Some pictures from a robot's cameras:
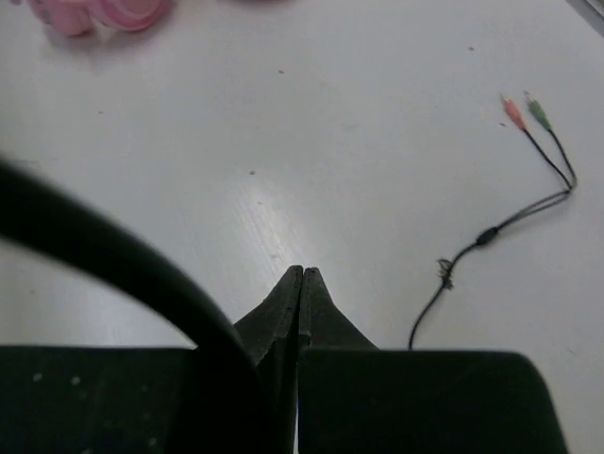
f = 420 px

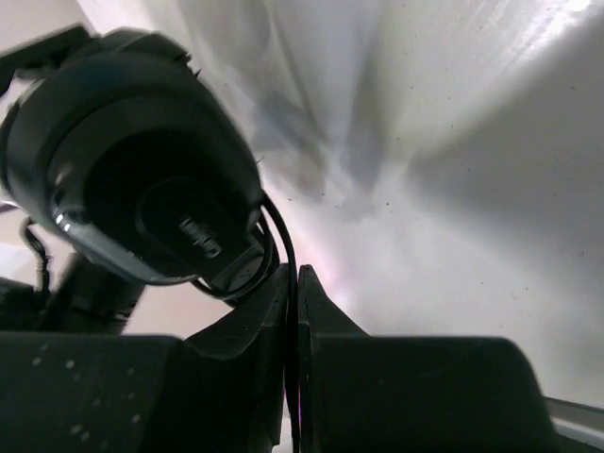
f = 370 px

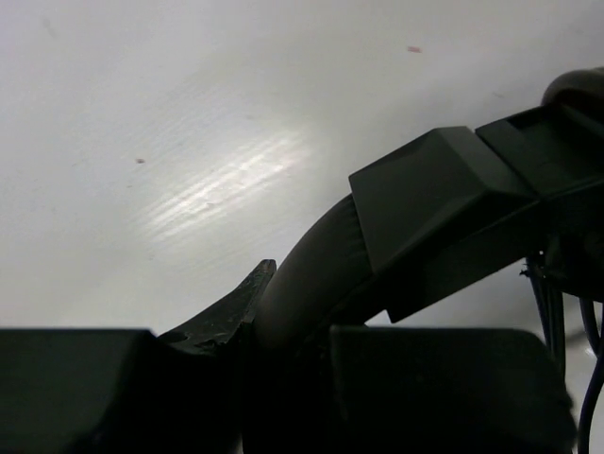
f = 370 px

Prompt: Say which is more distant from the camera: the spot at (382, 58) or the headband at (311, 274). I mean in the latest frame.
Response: the spot at (382, 58)

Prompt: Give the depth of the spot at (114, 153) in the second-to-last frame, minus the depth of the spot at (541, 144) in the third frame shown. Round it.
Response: 0.03 metres

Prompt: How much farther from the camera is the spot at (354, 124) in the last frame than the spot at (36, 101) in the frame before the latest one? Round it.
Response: 0.17 metres

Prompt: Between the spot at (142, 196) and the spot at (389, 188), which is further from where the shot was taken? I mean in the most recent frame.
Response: the spot at (142, 196)

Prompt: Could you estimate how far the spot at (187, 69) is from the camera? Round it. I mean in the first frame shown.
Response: ~0.47 metres

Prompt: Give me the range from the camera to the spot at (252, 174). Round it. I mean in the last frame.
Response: ~0.27 metres

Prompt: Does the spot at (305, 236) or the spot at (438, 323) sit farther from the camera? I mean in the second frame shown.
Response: the spot at (305, 236)

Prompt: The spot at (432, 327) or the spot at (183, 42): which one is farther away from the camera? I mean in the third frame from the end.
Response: the spot at (183, 42)

